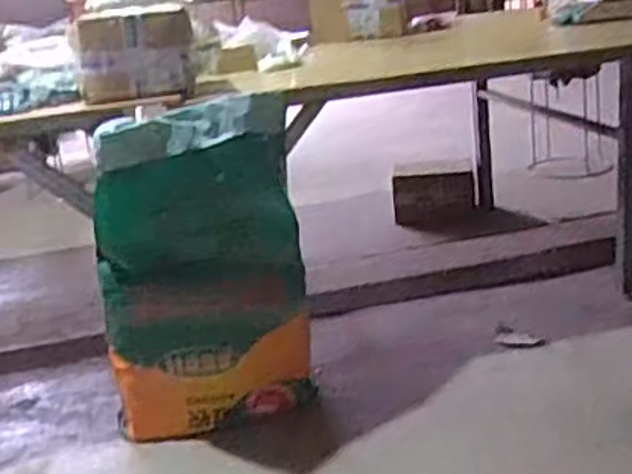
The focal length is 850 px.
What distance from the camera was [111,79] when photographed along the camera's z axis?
1.75 metres

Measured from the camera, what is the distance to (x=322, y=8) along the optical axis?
2471mm

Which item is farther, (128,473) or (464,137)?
(464,137)

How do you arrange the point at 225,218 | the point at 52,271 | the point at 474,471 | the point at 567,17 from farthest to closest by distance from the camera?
the point at 52,271, the point at 567,17, the point at 225,218, the point at 474,471

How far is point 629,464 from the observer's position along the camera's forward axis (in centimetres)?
160.4

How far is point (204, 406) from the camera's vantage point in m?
1.78

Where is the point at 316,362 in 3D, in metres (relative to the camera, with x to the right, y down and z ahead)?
(0.002, 0.303, 2.048)

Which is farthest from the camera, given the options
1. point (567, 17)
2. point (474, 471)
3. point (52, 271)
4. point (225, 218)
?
point (52, 271)

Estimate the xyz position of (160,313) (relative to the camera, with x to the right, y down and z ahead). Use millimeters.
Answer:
(-315, 155, 1714)

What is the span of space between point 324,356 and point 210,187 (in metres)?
0.58

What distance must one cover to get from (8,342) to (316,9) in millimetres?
1271

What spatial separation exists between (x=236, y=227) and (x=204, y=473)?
1.606 feet

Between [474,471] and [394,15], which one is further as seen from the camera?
[394,15]

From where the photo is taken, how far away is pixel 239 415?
1.82 m

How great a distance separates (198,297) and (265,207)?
231 mm

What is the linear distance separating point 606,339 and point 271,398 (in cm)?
81.6

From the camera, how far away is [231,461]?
1.67m

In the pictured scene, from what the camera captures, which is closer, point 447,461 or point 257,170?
point 447,461

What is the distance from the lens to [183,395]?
1766 mm

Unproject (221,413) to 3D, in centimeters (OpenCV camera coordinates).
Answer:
(-20.1, 37.5, 179.8)

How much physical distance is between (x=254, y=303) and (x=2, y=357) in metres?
0.82

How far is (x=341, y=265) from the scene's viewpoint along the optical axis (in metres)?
2.50

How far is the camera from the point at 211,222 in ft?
5.61
